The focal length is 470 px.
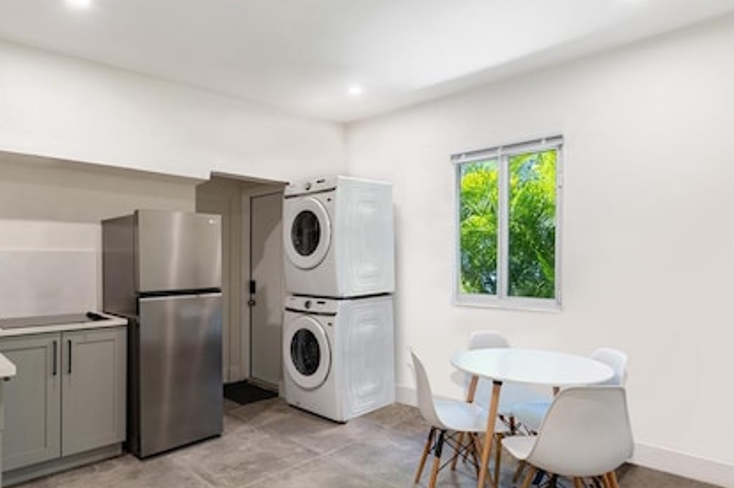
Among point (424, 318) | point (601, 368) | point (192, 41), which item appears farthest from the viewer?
point (424, 318)

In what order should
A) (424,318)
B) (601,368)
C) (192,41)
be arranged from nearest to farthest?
(601,368) → (192,41) → (424,318)

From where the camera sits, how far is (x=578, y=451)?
6.46ft

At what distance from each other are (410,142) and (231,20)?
2.13 metres

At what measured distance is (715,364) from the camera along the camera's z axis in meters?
2.96

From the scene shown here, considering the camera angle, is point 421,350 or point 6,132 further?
point 421,350

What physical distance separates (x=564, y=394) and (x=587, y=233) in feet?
6.06

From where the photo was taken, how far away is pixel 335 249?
3948 millimetres

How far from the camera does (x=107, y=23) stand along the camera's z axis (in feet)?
9.25

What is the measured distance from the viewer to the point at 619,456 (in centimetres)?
203

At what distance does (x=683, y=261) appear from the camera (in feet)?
10.1

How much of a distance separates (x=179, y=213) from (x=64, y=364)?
123 centimetres

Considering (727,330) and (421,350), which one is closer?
(727,330)

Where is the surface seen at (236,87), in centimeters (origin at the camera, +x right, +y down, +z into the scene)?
(-109, -128, 391)

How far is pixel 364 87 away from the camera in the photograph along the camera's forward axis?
3999mm

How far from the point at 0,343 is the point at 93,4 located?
2.03m

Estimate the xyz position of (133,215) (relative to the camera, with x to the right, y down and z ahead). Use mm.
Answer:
(-1614, -189, 3161)

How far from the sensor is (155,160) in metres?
3.58

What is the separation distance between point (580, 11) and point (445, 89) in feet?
4.47

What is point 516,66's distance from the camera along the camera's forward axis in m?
3.69

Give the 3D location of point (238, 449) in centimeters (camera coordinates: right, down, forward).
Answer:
(-94, 149, 328)

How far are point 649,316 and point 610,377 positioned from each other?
978 mm

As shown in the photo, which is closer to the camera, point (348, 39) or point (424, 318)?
point (348, 39)
